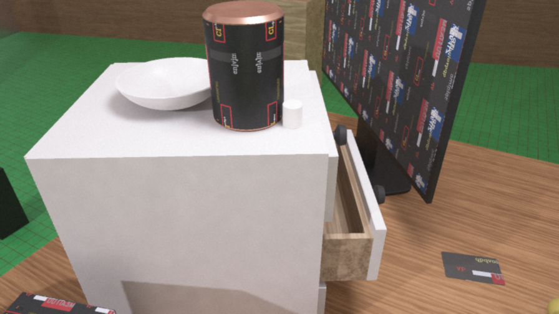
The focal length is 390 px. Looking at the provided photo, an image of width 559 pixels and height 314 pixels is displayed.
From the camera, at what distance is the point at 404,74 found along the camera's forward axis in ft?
1.93

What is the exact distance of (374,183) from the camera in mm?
788

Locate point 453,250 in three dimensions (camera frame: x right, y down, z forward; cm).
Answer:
(29.0, 15.6, 65.0)

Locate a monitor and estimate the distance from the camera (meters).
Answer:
(401, 81), 0.599 meters

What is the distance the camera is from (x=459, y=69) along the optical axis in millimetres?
459

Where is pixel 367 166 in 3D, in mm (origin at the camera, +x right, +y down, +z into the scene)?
(186, 19, 824)

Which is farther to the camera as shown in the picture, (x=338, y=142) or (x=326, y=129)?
(x=338, y=142)

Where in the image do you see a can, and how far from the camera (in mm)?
(245, 63), 345 mm

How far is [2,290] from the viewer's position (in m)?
0.59

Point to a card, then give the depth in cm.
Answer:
(472, 268), 61.9 cm

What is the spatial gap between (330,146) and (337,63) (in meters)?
0.54

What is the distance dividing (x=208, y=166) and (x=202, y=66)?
0.17 meters

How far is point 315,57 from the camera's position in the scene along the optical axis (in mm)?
2653

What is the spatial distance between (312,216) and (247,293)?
0.455 feet

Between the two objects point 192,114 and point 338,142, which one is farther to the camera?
point 338,142

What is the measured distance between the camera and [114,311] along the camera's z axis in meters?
0.36

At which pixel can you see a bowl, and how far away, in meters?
(166, 83), 0.476 meters

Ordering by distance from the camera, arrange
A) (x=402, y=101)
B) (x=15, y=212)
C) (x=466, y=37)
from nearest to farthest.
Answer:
1. (x=466, y=37)
2. (x=402, y=101)
3. (x=15, y=212)

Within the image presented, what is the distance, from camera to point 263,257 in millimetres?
427

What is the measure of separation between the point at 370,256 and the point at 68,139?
1.121ft

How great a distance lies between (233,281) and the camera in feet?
1.47
